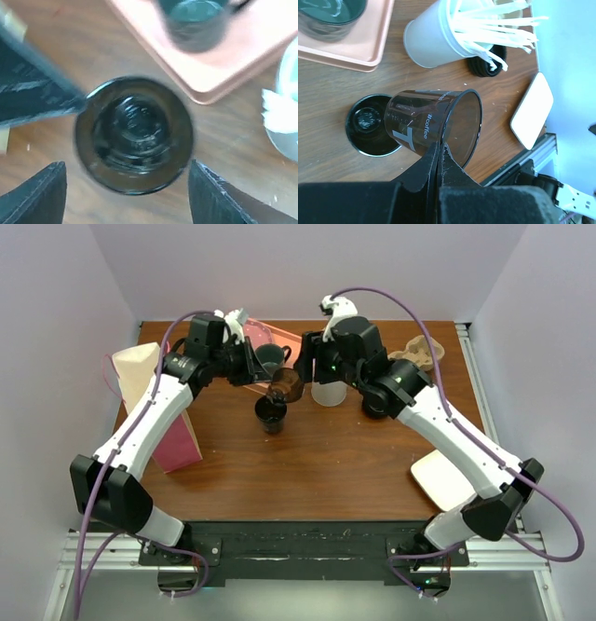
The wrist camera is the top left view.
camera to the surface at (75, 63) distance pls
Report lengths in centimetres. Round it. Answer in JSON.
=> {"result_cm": 54}
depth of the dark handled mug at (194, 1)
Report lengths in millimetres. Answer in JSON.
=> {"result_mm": 474}
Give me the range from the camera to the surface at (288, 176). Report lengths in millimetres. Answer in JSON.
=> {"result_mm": 432}
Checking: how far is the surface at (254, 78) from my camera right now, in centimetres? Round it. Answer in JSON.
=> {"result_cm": 47}
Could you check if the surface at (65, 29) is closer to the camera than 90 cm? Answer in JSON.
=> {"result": true}
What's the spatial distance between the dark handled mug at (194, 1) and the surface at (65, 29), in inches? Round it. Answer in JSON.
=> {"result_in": 8}
